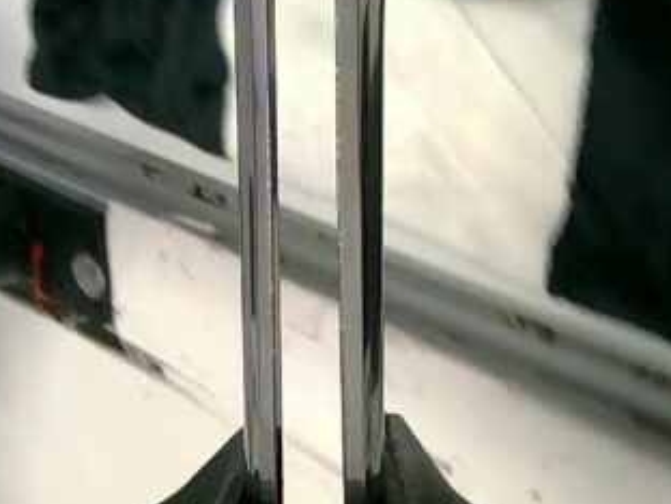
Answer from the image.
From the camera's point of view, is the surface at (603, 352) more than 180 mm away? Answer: Yes.
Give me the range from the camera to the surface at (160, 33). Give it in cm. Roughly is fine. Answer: That's 38 cm.
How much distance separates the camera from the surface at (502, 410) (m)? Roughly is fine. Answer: Estimated at 0.32 m.
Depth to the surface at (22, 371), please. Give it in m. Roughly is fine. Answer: Approximately 0.64 m.
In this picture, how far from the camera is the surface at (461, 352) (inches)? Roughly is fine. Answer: It's about 13 in away.
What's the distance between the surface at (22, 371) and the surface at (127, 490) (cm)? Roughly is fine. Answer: My estimate is 13 cm.
